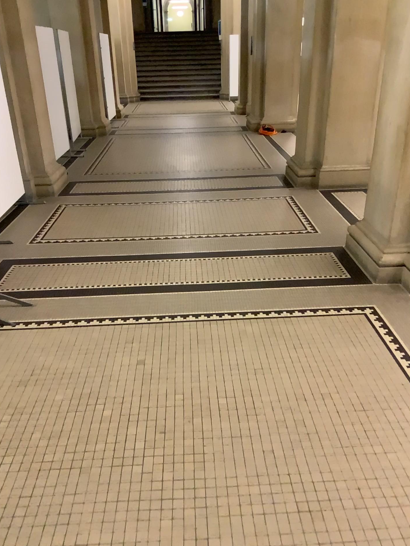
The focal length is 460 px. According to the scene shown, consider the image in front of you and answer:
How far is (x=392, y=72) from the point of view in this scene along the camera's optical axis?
321 cm

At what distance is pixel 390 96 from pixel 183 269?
1995 mm

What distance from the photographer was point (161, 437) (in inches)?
84.8

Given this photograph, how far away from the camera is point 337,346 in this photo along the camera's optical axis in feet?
9.11

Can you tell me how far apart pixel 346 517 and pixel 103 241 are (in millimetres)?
3246

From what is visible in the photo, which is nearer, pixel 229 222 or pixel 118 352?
pixel 118 352

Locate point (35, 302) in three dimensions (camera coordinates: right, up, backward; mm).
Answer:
(-1221, -214, -3344)

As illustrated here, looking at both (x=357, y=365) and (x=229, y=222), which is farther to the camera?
(x=229, y=222)

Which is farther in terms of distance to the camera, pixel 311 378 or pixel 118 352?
pixel 118 352

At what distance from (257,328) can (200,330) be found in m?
0.36

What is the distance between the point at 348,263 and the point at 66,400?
2485 mm

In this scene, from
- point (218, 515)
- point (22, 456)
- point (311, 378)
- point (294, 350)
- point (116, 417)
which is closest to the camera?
point (218, 515)

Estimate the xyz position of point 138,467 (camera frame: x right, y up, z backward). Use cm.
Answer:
(-29, -84, -200)

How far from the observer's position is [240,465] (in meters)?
2.00

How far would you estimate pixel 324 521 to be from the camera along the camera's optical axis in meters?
1.76

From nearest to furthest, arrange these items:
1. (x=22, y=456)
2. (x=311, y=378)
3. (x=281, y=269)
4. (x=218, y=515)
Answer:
(x=218, y=515)
(x=22, y=456)
(x=311, y=378)
(x=281, y=269)

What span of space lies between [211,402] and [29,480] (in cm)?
90

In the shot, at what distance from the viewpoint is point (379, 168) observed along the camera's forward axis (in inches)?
137

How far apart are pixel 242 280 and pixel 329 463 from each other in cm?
177

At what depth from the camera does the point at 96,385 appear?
2.50 metres

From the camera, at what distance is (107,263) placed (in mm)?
3953

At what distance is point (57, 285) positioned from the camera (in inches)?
141

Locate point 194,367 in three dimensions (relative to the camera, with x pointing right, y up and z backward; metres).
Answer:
(-0.06, -0.54, -2.63)
